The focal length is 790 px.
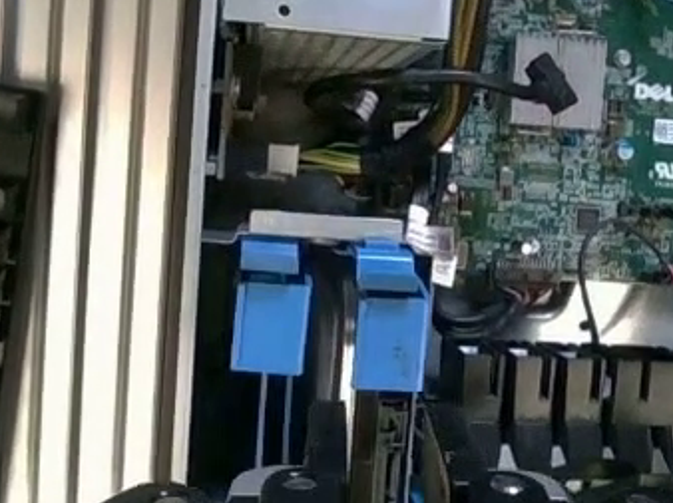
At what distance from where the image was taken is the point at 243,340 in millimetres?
227

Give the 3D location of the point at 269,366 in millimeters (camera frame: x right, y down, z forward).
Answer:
(-19, 33, 228)

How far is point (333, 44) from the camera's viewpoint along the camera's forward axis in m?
0.23

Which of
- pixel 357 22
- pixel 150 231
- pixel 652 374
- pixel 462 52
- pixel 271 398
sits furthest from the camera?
pixel 150 231

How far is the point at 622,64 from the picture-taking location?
37.1cm

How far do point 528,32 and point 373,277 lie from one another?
195 millimetres

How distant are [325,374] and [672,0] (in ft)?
0.80

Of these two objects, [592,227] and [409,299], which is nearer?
[409,299]

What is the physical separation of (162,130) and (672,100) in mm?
247

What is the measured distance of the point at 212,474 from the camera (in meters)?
0.27

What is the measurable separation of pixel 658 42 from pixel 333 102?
0.537 ft

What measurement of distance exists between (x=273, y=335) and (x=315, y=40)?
8.6cm

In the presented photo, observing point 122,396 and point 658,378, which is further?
point 122,396

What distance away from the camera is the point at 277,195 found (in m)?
0.27

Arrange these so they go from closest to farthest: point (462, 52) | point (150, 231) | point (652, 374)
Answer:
point (462, 52)
point (652, 374)
point (150, 231)

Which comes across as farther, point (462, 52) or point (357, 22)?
point (462, 52)

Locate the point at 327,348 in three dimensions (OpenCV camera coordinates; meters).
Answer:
(-0.003, 0.030, 0.243)

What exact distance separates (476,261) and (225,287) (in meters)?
0.17

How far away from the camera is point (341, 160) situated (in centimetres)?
29.2

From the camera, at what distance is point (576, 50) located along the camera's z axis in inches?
14.12

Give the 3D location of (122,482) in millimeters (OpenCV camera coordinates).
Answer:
(-103, 111, 381)

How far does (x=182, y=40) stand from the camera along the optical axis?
0.37 m

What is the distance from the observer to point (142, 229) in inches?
14.59
